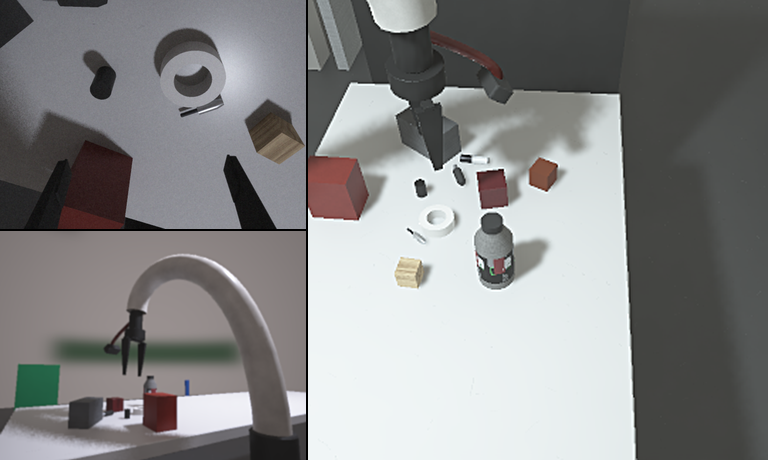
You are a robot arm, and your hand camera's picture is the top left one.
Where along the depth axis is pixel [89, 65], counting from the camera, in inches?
9.2 inches
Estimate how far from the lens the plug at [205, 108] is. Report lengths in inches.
9.7 inches
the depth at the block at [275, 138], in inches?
9.4 inches
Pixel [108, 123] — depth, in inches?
10.8 inches
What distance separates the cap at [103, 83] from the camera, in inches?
8.4 inches
